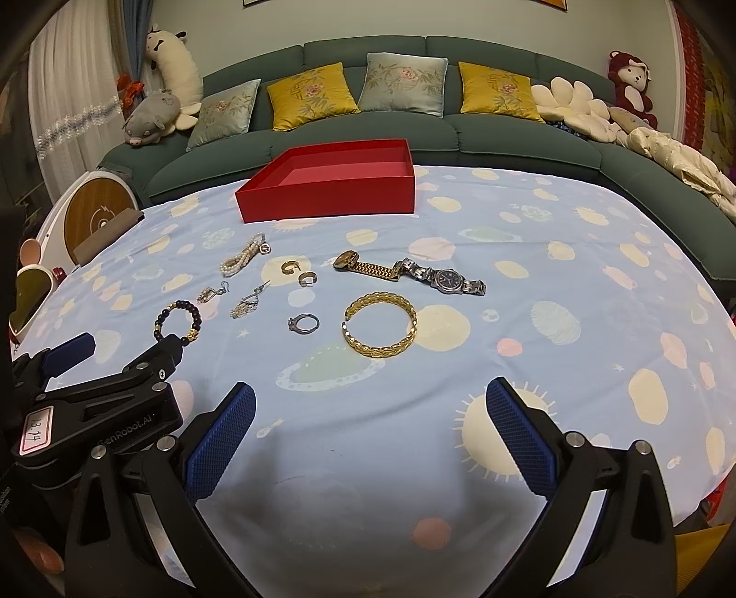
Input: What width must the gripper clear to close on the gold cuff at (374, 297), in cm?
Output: Approximately 5.7 cm
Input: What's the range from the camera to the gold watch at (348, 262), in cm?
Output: Approximately 26.1 cm
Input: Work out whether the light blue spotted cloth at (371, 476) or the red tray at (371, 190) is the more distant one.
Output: The red tray
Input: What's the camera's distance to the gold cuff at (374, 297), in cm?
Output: Approximately 23.5 cm
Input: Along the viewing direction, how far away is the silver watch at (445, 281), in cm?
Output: Approximately 23.7 cm
